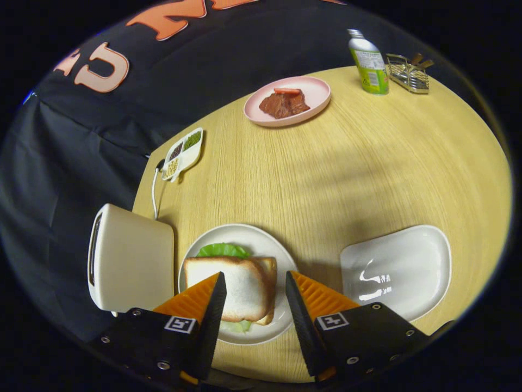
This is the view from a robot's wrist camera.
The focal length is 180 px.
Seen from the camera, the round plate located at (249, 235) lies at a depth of 24.3cm.
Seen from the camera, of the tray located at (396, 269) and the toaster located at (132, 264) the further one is the toaster.
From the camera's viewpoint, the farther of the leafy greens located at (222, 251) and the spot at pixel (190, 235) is the spot at pixel (190, 235).
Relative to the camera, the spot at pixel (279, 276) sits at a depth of 20.4cm.
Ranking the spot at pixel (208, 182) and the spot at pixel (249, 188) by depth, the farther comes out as the spot at pixel (208, 182).
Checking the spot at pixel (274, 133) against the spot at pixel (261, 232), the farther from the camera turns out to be the spot at pixel (274, 133).
